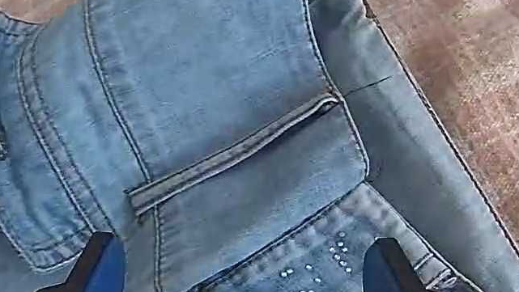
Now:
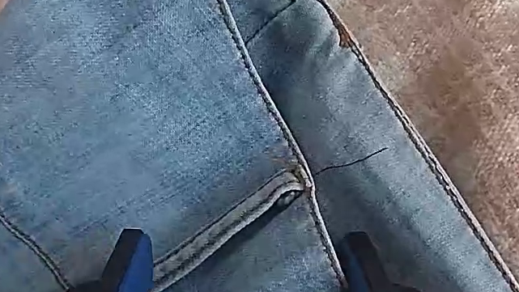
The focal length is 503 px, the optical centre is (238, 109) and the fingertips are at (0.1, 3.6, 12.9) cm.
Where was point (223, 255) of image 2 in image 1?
[279, 141]
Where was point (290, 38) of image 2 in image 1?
[332, 8]
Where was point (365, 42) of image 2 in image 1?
[378, 25]
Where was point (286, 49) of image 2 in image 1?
[328, 16]
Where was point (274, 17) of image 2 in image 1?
out of view
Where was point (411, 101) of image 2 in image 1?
[408, 63]
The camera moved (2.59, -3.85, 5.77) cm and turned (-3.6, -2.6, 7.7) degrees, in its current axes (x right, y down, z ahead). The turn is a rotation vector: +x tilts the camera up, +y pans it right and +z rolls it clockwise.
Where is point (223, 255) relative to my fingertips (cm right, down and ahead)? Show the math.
Match in image 1: (279, 141)
Lens distortion: small
Without the rotation = (279, 141) rotated by (3.6, 2.6, -7.7) degrees = (304, 102)
Parallax in y = 102 - 255 = -153 px
Pixels from centre = 102 - 109 = -7 px
Depth = (focal length * move down - pixels from centre * move ahead) / parallax = (503 * (-3.85) - (-7) * 5.77) / (-153) = (-1936.55 - (-40.39)) / (-153) = -1896.16 / (-153) = 12.4 cm
Right of the camera = (x - centre x) * depth / focal length = (223 - 238) * 12.4 / 503 = -0.4 cm
Down from the camera = (y - centre y) * depth / focal length = (255 - 109) * 12.4 / 503 = 3.6 cm
Offset = (right, down, depth) - fingertips = (-0.4, 3.6, 12.4) - (0.1, 3.6, 12.9) = (-0.5, 0.0, -0.5) cm
Between the fingers? yes
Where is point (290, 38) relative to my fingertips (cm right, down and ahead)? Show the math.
Match in image 1: (332, 8)
Lens distortion: small
Without the rotation = (332, 8) rotated by (3.6, 2.6, -7.7) degrees = (340, -40)
Parallax in y = -40 - 38 = -78 px
Pixels from centre = -40 - 109 = -149 px
Depth = (focal length * move down - pixels from centre * move ahead) / parallax = (503 * (-3.85) - (-149) * 5.77) / (-78) = (-1936.55 - (-859.73)) / (-78) = -1076.82 / (-78) = 13.8 cm
Right of the camera = (x - centre x) * depth / focal length = (290 - 238) * 13.8 / 503 = 1.4 cm
Down from the camera = (y - centre y) * depth / focal length = (38 - 109) * 13.8 / 503 = -1.9 cm
Offset = (right, down, depth) - fingertips = (1.4, -1.9, 13.8) - (0.1, 3.6, 12.9) = (1.3, -5.5, 0.9) cm
Between the fingers? no
